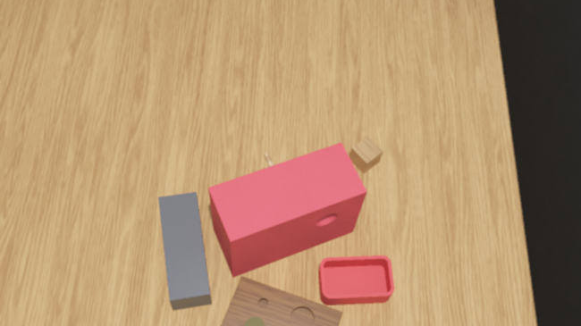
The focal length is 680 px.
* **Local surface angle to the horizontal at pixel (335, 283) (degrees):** 0
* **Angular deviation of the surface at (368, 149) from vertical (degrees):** 90
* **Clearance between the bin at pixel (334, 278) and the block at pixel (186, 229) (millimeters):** 110
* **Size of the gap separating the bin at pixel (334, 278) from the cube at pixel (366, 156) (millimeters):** 107
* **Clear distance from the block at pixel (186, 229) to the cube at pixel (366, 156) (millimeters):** 177
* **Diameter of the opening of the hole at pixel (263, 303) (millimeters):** 10
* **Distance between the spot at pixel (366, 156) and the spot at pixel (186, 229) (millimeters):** 211
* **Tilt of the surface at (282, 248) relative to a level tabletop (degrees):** 90
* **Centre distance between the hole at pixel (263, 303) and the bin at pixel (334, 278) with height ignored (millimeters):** 98
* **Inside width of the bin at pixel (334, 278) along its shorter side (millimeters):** 36
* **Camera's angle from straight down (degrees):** 29
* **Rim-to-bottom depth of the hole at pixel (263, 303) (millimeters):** 6
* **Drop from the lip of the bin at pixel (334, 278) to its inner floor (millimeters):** 21
